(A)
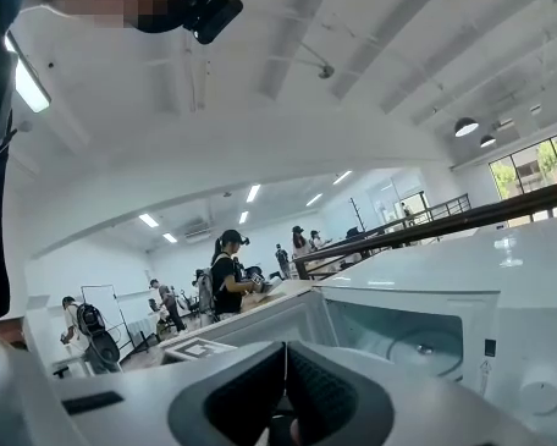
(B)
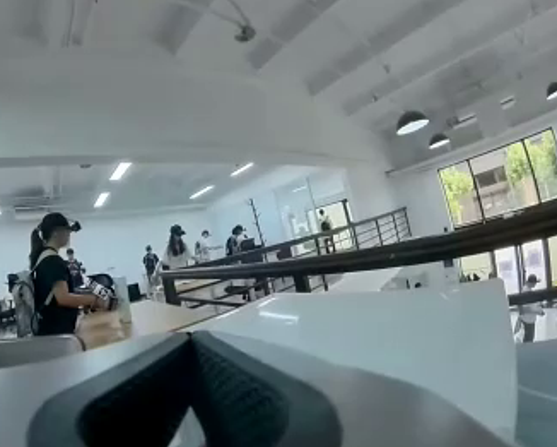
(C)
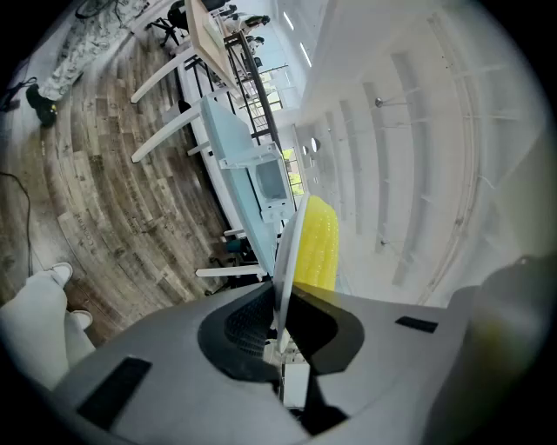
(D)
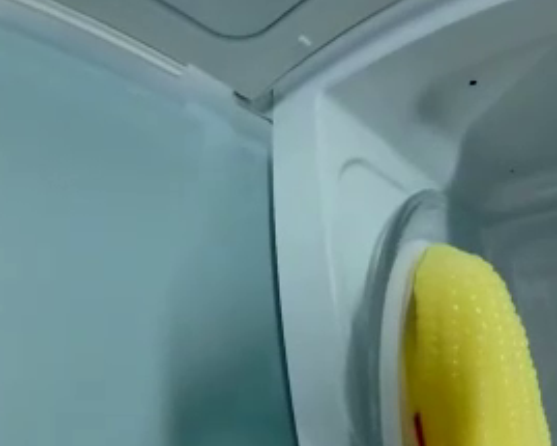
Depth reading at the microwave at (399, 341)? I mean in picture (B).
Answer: roughly 0.26 m
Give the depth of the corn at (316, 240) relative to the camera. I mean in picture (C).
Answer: roughly 0.11 m
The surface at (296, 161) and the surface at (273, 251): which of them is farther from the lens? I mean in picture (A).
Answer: the surface at (273, 251)
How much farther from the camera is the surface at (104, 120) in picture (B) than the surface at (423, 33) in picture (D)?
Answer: 1.86 m
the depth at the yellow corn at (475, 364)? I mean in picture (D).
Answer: roughly 0.08 m
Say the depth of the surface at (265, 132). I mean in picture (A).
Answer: roughly 2.74 m
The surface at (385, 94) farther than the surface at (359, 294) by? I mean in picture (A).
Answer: roughly 3.07 m
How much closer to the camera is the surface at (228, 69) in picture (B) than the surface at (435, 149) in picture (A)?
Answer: 1.04 m
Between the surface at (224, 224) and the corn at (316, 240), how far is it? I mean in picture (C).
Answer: roughly 1.84 m
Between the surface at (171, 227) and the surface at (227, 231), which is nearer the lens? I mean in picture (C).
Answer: the surface at (171, 227)
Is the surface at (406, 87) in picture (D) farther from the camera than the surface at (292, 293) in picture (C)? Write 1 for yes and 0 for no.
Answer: 1
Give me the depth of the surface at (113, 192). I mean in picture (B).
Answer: roughly 4.08 m
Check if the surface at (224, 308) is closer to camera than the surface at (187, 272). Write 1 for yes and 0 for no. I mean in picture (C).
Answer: 1
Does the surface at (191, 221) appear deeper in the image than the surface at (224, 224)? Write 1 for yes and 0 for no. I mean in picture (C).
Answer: 0
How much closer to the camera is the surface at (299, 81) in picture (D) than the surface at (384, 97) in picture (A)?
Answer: 3.29 m
